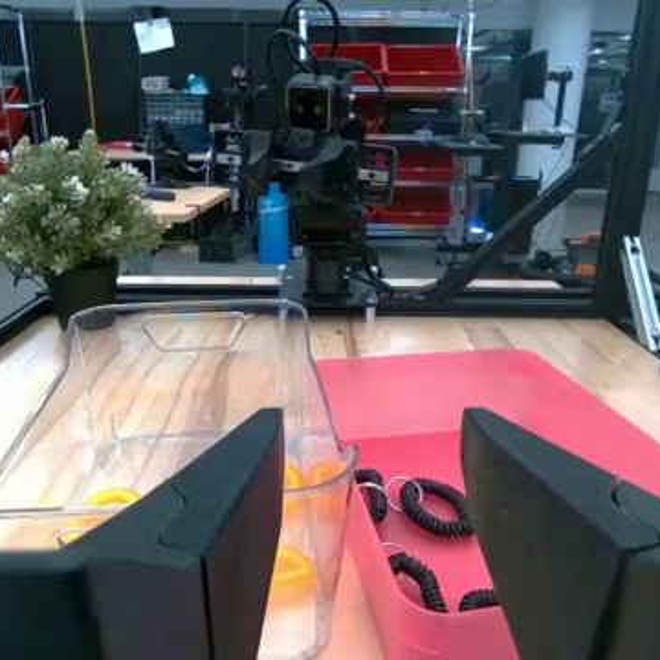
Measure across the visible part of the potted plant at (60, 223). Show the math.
Real size ≈ 15.6 cm
Edge pixels: (14, 272), (113, 169)
Apparent size = √((113 - 14)² + (272 - 169)²) = 143 px
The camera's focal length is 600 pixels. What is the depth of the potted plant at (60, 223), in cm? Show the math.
Distance = focal length · real size / apparent size = 600 · 15.6 / 143 = 65.5 cm
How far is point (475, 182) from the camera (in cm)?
345.7
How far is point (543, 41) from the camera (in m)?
3.652
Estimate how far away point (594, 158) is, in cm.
70.2
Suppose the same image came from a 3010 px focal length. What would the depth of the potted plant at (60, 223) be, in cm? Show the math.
Distance = focal length · real size / apparent size = 3010 · 15.6 / 143 = 328.4 cm
